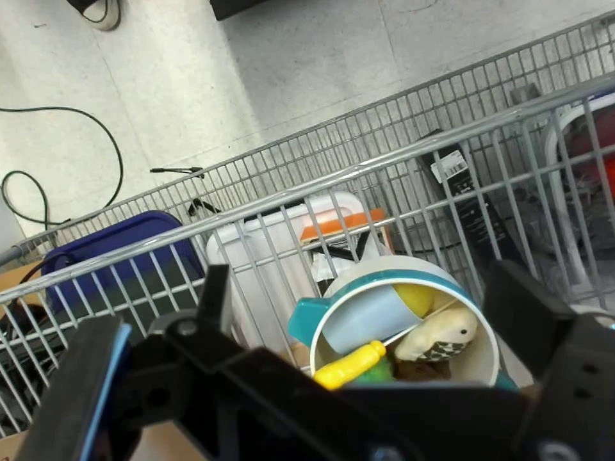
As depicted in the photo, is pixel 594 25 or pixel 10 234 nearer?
pixel 594 25

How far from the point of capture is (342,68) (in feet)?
3.363

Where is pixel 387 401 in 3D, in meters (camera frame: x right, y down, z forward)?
(0.016, 0.034, 0.095)

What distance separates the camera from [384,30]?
997mm

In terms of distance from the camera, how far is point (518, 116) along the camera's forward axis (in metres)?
0.338

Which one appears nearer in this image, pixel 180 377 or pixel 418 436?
pixel 418 436

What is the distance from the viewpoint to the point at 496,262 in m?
0.162

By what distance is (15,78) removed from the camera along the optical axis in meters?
1.100

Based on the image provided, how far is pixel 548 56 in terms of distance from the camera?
933 mm

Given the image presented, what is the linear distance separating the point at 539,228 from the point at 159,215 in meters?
0.664

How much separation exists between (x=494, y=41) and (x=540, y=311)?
991 mm

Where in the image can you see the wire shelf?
(378, 169)

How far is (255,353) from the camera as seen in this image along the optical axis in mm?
98

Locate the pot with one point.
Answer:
(312,319)

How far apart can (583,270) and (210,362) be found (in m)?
0.851

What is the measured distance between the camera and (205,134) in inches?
43.17

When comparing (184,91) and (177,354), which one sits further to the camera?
(184,91)

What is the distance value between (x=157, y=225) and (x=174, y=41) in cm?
48.9

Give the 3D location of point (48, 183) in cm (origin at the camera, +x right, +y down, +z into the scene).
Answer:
(-66.7, -12.1, 116.6)
